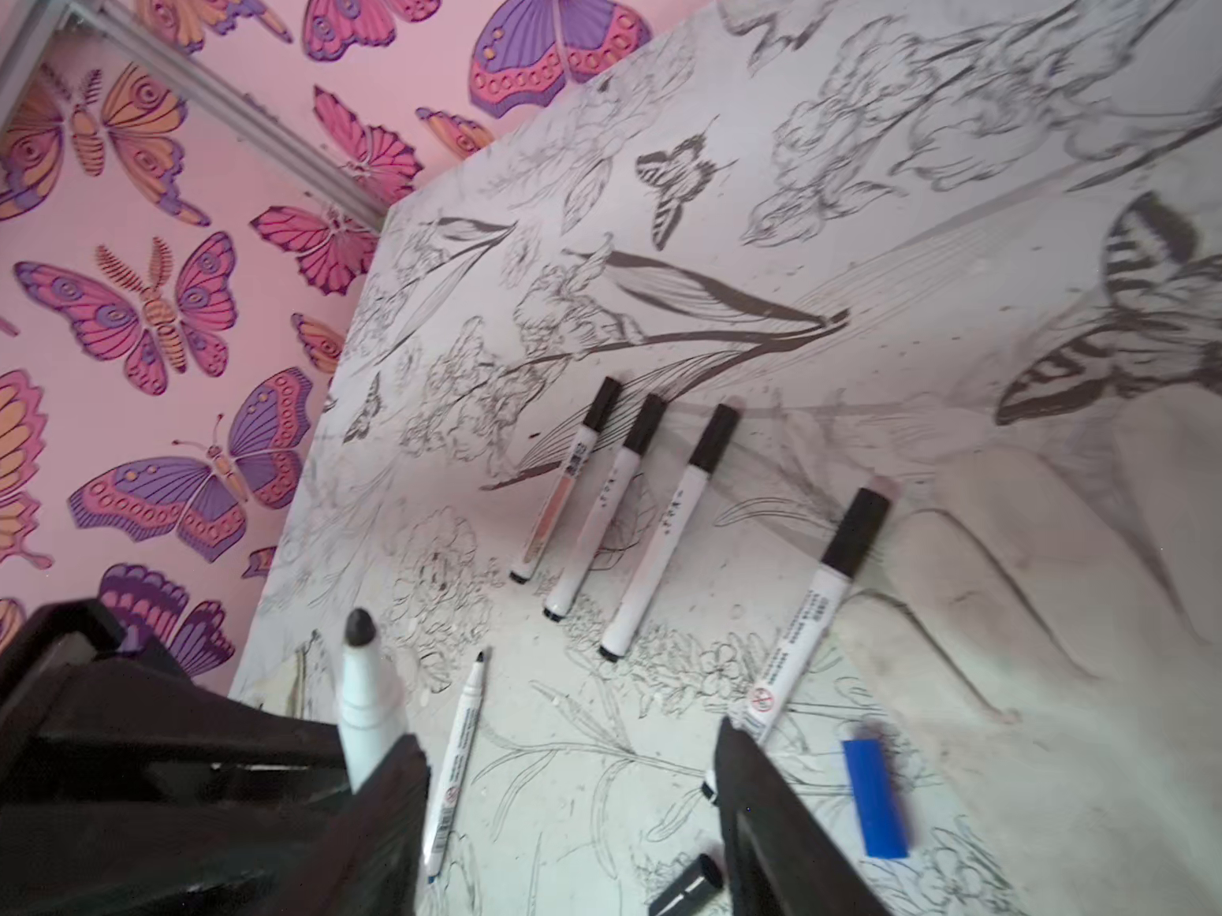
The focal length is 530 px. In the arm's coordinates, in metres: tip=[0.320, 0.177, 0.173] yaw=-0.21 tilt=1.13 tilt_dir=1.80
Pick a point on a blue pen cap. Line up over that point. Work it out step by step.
Blue pen cap: pixel (884, 832)
Going straight down, the gripper lands at: (851, 771)
Gap right in the picture ≈ 0.006 m
Gap up in the picture ≈ -0.017 m
Picture right, in the arm's axes = (cos(yaw), sin(yaw)) = (cos(-0.21), sin(-0.21)) = (0.978, -0.208)
Picture up, in the arm's axes = (-sin(yaw), cos(yaw)) = (0.208, 0.978)
Move = gap right * picture right + gap up * picture up = 0.006 * (0.978, -0.208) + (-0.017) * (0.208, 0.978) = (0.002, -0.018) m
Goal = tip + move = (0.320, 0.177) + (0.002, -0.018) = (0.322, 0.159) m
Distance to move = sqrt(0.002^2 + (-0.018)^2) = 0.018 m
Already lined up (within 0.02 m)? 0.018 < 0.02, so yes
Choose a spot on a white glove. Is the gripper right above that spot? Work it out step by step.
White glove: pixel (1126, 727)
Going straight down, the gripper lands at: (851, 771)
Gap right in the picture ≈ 0.078 m
Gap up in the picture ≈ 0.010 m
Picture right, in the arm's axes = (cos(yaw), sin(yaw)) = (cos(-0.21), sin(-0.21)) = (0.978, -0.208)
Picture up, in the arm's axes = (-sin(yaw), cos(yaw)) = (0.208, 0.978)
Move = gap right * picture right + gap up * picture up = 0.078 * (0.978, -0.208) + 0.010 * (0.208, 0.978) = (0.078, -0.006) m
Goal = tip + move = (0.320, 0.177) + (0.078, -0.006) = (0.398, 0.171) m
Distance to move = sqrt(0.078^2 + (-0.006)^2) = 0.078 m
Lined up (within 0.02 m)? 0.078 >= 0.02, so no
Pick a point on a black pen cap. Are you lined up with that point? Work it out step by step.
Black pen cap: pixel (862, 520)
Going straight down, the gripper lands at: (851, 771)
Gap right in the picture ≈ 0.025 m
Gap up in the picture ≈ 0.083 m
Picture right, in the arm's axes = (cos(yaw), sin(yaw)) = (cos(-0.21), sin(-0.21)) = (0.978, -0.208)
Picture up, in the arm's axes = (-sin(yaw), cos(yaw)) = (0.208, 0.978)
Move = gap right * picture right + gap up * picture up = 0.025 * (0.978, -0.208) + 0.083 * (0.208, 0.978) = (0.042, 0.076) m
Goal = tip + move = (0.320, 0.177) + (0.042, 0.076) = (0.362, 0.253) m
Distance to move = sqrt(0.042^2 + 0.076^2) = 0.087 m
Lined up (within 0.02 m)? 0.087 >= 0.02, so no
